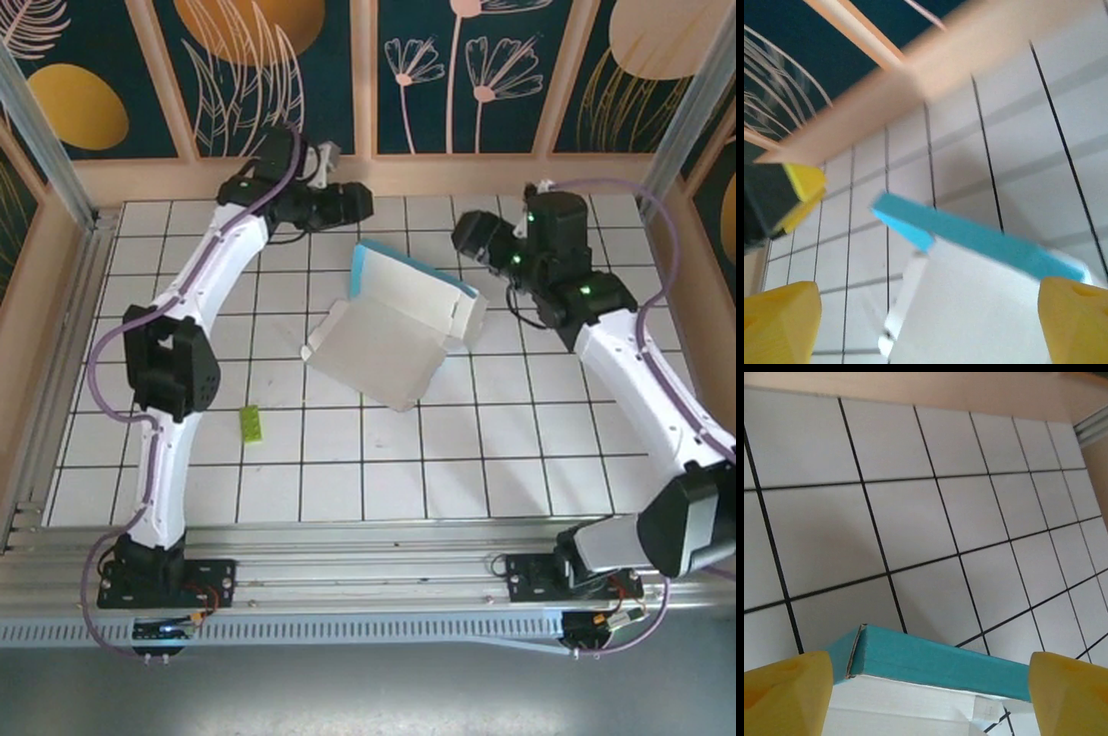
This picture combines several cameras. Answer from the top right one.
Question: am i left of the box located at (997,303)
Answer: yep

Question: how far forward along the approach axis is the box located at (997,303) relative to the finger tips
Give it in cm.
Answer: 18.6 centimeters

